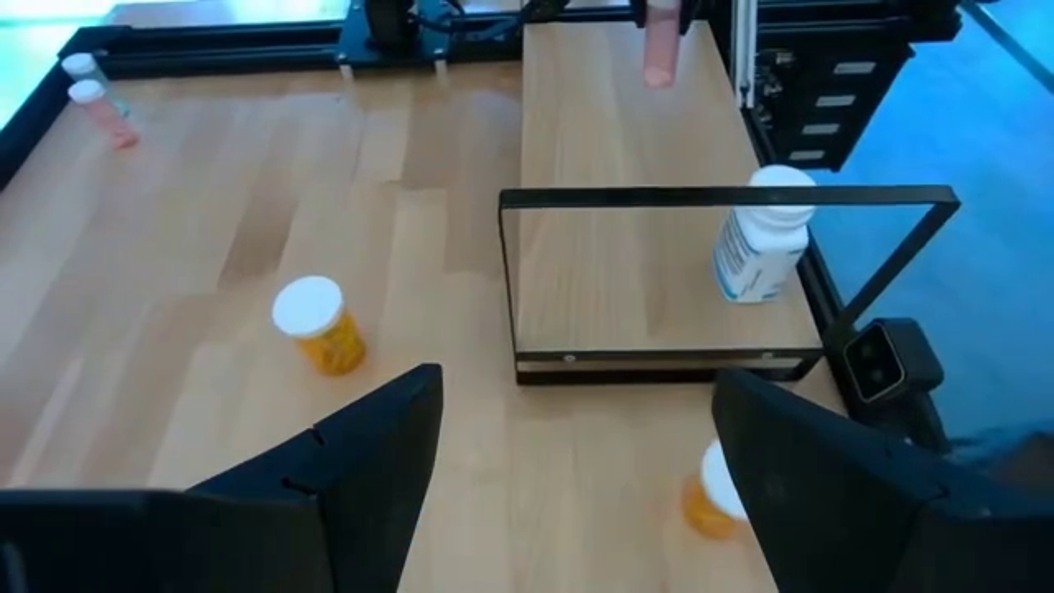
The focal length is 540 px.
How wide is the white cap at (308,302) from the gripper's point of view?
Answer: Around 1.8 inches across.
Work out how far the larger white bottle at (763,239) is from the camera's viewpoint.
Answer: The depth is 12.4 inches.
